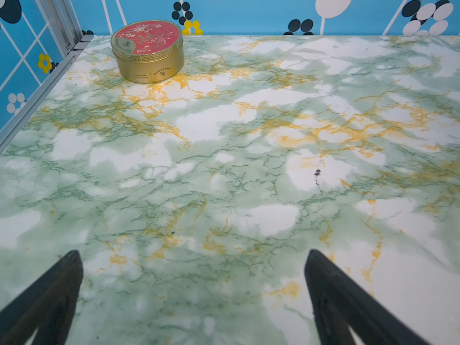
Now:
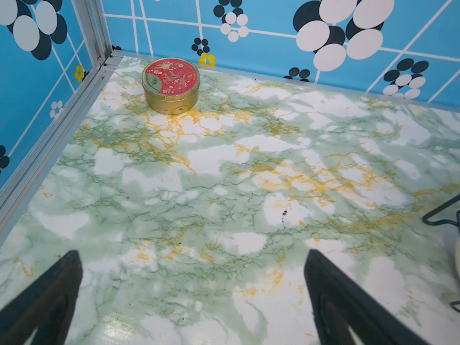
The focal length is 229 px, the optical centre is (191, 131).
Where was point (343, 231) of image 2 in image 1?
[406, 184]
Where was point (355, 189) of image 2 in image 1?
[406, 131]
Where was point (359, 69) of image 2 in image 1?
[371, 7]
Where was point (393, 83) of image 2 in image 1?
[414, 18]
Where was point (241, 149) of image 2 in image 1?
[244, 106]
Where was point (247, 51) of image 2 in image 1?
[236, 8]
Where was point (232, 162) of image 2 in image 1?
[235, 123]
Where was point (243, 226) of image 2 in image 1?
[262, 197]
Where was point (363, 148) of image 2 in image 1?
[401, 85]
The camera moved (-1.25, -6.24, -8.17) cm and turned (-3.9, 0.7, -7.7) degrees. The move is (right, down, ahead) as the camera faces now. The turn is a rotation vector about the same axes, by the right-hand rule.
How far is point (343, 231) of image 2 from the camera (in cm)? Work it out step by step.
In image 1: (406, 184)
Lens distortion: small, but non-square pixels can throw off triangulation
Estimated depth ≈ 28.3 cm
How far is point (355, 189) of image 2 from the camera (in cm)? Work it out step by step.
In image 1: (406, 131)
Lens distortion: small
Corrected for the turn = (406, 131) rotated by (3.9, -0.7, 7.7) degrees = (400, 144)
Shift in x = 400 − 355 = 45 px
Pixels from centre = 400 − 191 = 209 px
Depth = (focal length × move right − pixels from centre × move ahead) ÷ shift = (229 × (-1.25) − 209 × (-8.17)) ÷ 45 = (-286.25 − (-1707.53)) ÷ 45 = 1421.28 ÷ 45 = 31.6 cm
